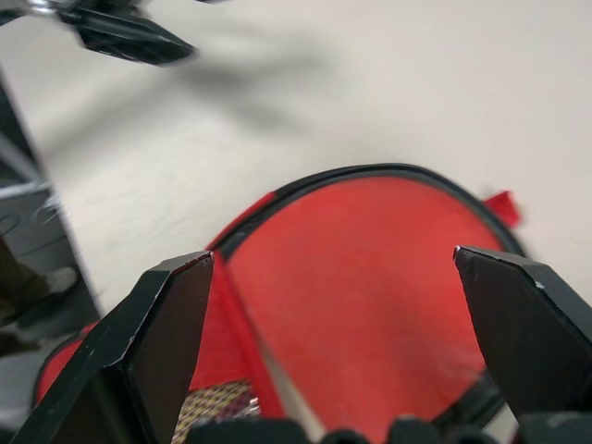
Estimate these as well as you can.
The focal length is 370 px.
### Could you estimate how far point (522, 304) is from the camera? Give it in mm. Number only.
74

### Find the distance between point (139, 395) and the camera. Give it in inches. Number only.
2.4

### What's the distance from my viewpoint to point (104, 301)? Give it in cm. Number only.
24.2

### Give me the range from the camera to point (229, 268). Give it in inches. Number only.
8.8

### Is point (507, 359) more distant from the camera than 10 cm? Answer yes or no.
No.

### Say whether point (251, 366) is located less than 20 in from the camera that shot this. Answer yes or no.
Yes.

